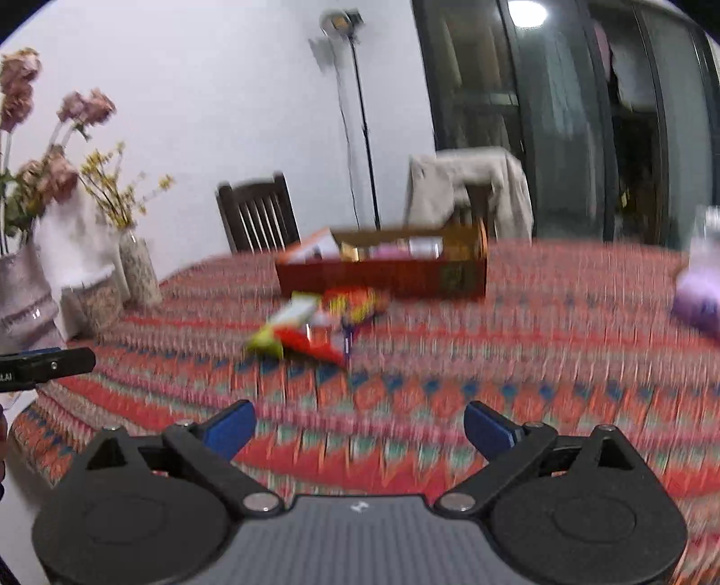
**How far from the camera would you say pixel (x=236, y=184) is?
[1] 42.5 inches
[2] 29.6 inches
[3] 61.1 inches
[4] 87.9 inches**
[1] 42.5 inches

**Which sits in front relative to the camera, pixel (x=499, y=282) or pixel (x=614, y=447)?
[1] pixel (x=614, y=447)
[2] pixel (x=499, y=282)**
[1] pixel (x=614, y=447)

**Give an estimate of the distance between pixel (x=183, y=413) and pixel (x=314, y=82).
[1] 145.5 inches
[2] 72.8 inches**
[2] 72.8 inches

